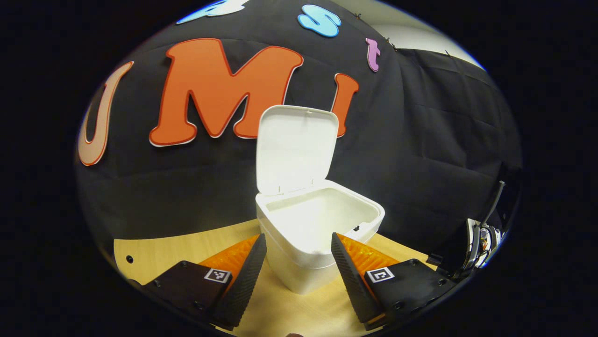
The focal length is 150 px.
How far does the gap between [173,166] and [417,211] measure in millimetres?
1004

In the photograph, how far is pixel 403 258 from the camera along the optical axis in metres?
0.342

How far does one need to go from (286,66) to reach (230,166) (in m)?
0.330

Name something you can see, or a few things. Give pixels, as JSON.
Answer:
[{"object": "desk", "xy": [163, 248]}, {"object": "white garbage bin", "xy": [317, 234]}]

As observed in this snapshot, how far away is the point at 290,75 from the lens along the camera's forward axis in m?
0.316

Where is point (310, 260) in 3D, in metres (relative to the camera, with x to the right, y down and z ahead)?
(0.016, 0.128, 0.159)

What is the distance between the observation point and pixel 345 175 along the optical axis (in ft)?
2.277

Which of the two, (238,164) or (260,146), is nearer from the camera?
(260,146)

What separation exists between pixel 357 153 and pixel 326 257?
590 mm

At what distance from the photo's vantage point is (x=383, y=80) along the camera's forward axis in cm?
50.2

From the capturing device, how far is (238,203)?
424mm

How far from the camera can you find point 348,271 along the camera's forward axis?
0.077 meters

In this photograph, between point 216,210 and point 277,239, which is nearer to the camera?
point 277,239

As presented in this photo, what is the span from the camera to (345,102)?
18.65 inches

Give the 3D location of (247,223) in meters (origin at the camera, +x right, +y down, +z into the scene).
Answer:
(-0.192, 0.219, 0.514)

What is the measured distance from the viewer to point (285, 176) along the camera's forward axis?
0.973ft

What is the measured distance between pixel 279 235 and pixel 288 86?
38.5 centimetres

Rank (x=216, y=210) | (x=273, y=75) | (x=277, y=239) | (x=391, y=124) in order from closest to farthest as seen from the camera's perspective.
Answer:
1. (x=277, y=239)
2. (x=273, y=75)
3. (x=216, y=210)
4. (x=391, y=124)
